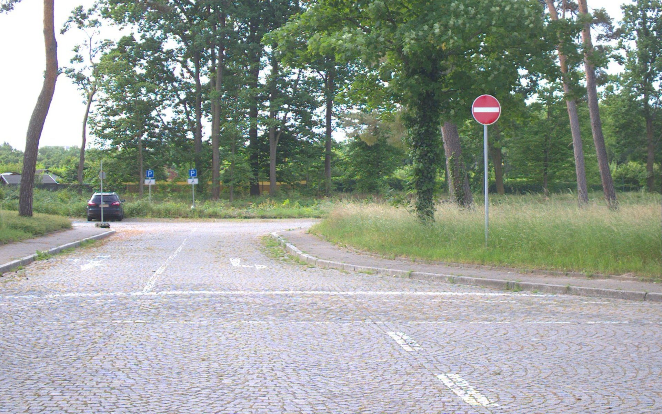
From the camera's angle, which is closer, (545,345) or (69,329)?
(545,345)

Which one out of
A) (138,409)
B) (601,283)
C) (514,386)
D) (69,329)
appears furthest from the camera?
(601,283)

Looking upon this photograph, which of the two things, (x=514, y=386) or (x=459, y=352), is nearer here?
(x=514, y=386)

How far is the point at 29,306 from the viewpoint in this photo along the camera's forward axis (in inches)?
612

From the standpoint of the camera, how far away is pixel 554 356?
1105 centimetres

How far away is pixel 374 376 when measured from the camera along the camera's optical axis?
31.8 ft

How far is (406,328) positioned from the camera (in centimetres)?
1308

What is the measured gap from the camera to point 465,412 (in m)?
8.11

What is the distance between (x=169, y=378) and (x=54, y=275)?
1246cm

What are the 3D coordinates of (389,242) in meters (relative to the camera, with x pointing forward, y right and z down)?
(27.44, 1.42, 0.92)

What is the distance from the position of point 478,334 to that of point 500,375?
267 centimetres

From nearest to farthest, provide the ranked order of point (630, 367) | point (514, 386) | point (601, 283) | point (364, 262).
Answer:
point (514, 386) < point (630, 367) < point (601, 283) < point (364, 262)

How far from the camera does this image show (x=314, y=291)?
59.4 ft

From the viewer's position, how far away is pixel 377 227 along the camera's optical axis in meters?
30.8

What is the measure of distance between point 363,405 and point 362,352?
2.75m

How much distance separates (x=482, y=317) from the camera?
1456 cm

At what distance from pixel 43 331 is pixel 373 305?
507cm

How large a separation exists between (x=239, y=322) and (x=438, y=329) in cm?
231

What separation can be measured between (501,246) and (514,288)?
3.45 m

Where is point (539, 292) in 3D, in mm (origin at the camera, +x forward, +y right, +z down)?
(18845, 3357, 1416)

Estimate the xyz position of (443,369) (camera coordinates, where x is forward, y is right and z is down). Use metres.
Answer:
(10.22, 0.99, 1.43)

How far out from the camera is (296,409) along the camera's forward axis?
8191 millimetres

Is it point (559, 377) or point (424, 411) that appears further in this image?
point (559, 377)
